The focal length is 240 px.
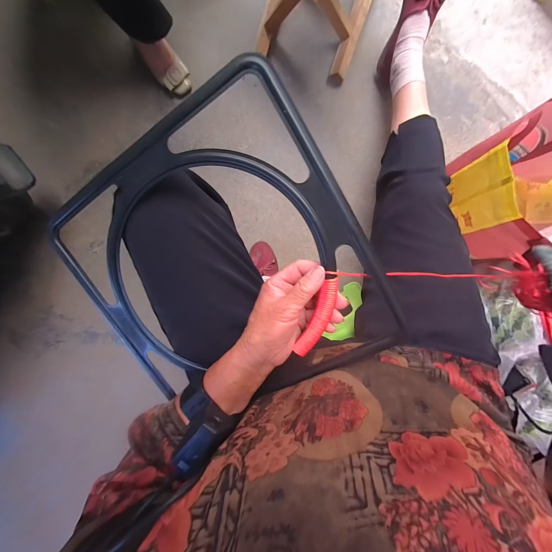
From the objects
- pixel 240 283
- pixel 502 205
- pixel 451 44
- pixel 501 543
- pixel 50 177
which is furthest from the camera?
pixel 50 177

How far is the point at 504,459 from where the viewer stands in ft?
0.65

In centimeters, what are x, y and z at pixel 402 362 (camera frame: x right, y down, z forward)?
(14.9, 10.2, 28.9)

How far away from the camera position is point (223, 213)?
362 mm

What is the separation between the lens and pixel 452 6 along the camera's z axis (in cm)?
63.1

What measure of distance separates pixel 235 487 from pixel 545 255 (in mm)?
468

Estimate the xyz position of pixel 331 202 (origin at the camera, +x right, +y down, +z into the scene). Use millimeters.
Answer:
(55, -73, 242)

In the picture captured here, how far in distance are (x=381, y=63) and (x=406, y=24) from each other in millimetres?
92

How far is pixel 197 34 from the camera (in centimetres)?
73.2

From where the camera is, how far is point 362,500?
16.3 centimetres

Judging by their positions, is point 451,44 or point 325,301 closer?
point 325,301

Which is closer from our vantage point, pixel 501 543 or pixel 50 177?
pixel 501 543

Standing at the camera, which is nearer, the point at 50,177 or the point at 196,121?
the point at 196,121

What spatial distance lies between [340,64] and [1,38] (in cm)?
113.3

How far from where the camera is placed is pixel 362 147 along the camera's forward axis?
687mm

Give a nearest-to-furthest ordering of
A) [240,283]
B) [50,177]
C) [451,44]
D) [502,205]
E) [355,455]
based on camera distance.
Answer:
[355,455], [240,283], [502,205], [451,44], [50,177]

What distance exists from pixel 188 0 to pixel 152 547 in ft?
3.84

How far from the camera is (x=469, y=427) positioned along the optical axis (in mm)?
211

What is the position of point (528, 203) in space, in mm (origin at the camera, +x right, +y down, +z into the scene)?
(573, -165, 555)

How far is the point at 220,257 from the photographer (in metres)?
0.31

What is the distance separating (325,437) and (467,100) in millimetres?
862

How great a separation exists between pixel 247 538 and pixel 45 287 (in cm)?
114.5

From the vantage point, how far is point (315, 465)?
189 millimetres
